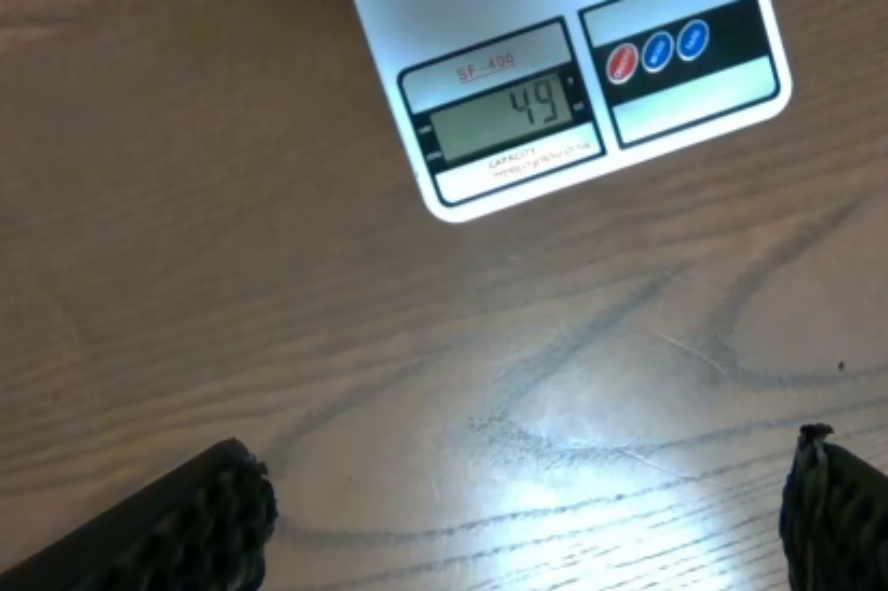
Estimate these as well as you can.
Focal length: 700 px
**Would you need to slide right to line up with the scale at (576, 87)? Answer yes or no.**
yes

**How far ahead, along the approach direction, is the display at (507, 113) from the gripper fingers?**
The display at (507, 113) is 19.3 cm ahead.

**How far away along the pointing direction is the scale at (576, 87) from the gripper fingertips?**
19.7 cm more.

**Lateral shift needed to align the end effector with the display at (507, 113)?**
About 0.8 cm left, I think.

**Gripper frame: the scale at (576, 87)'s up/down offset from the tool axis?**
Around 0.6 cm up, I think.

